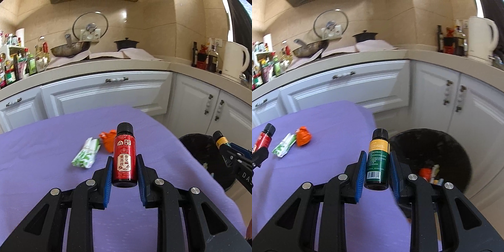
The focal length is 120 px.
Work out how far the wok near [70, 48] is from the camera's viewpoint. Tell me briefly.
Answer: Roughly 58.1 cm.
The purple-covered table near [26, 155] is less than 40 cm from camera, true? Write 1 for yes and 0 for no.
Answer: 1
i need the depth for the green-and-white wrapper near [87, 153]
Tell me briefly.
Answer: 22.2 cm.
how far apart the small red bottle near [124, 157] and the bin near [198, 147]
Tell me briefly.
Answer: Approximately 46.2 cm.
